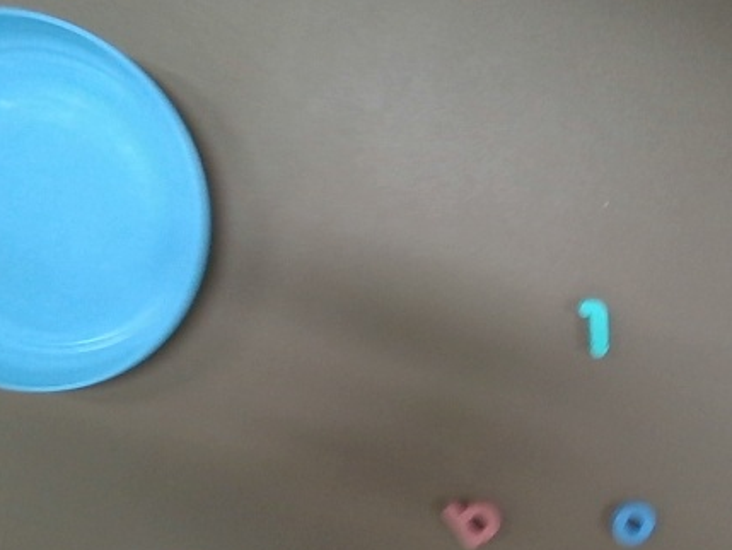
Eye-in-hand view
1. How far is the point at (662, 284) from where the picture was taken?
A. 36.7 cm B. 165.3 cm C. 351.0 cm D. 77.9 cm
A.
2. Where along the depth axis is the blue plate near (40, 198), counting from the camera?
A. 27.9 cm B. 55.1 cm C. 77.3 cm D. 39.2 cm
D.
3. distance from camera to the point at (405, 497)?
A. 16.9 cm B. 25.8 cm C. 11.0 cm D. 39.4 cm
D.
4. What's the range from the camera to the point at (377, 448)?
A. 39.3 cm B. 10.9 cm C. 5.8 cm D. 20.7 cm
A.
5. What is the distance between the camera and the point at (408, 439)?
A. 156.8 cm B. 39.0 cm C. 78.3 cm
B.
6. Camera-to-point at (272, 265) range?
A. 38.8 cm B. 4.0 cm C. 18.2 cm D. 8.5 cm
A.
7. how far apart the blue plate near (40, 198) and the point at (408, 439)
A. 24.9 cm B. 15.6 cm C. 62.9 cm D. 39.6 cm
A.
